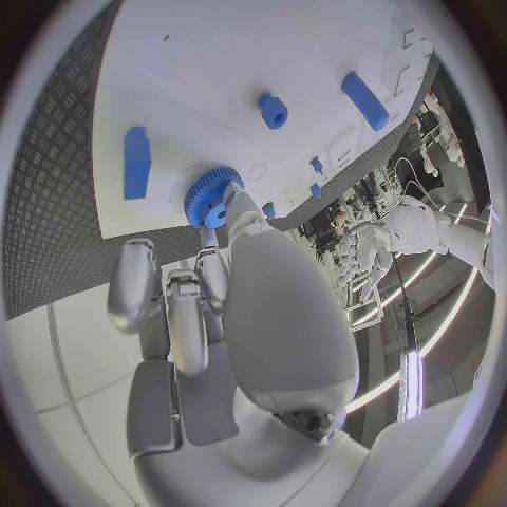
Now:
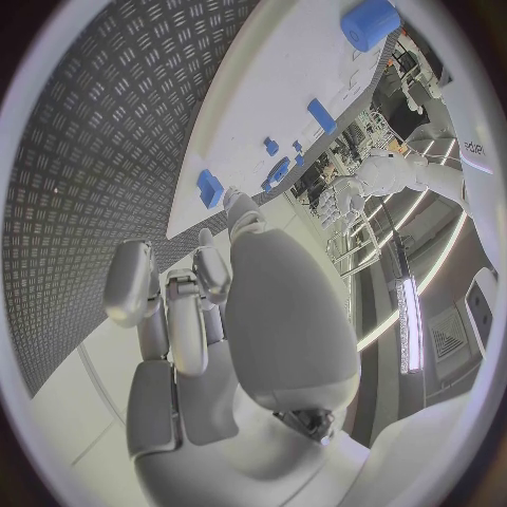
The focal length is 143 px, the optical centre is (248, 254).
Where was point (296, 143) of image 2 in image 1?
[315, 159]
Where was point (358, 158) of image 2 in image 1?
[375, 211]
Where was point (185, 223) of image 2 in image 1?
[131, 223]
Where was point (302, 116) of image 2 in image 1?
[332, 101]
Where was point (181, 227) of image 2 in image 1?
[125, 228]
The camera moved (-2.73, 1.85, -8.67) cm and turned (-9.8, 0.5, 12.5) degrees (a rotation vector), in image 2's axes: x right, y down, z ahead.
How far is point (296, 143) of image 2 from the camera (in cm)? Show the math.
Same point in image 1: (315, 159)
Lens distortion: too large to triangulate
Estimated depth ≈ 24.1 cm
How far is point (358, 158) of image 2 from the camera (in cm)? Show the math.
Same point in image 1: (375, 211)
Lens distortion: too large to triangulate
Estimated depth ≈ 65.1 cm
